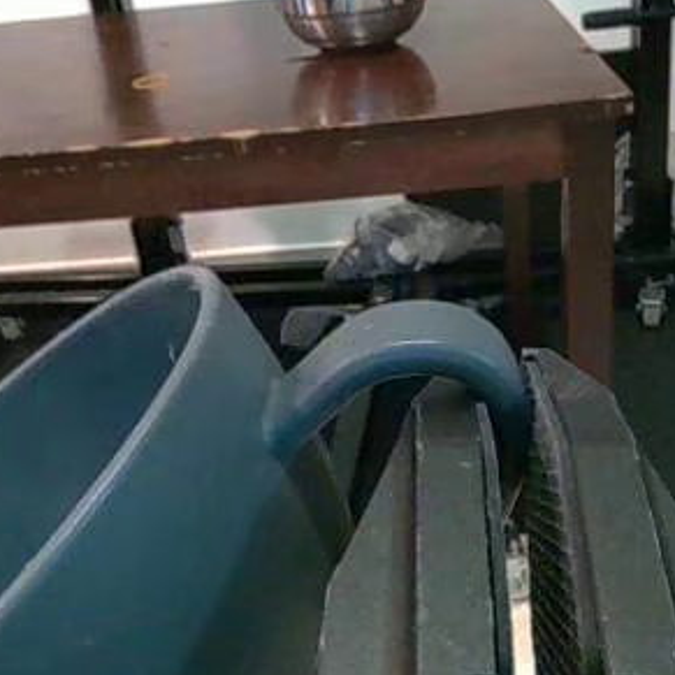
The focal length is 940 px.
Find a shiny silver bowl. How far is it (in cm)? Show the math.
Pixel: (351, 8)
Opposite edges: (283, 17), (424, 2)
Apparent size = sqrt((424 - 283)^2 + (17 - 2)^2) = 142 px
True size: about 14.0 cm
Depth = focal length * true size / apparent size = 940 * 14.0 / 142 = 92.7 cm
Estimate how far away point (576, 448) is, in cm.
8.4
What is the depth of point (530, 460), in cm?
9.6
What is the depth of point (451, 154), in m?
0.744
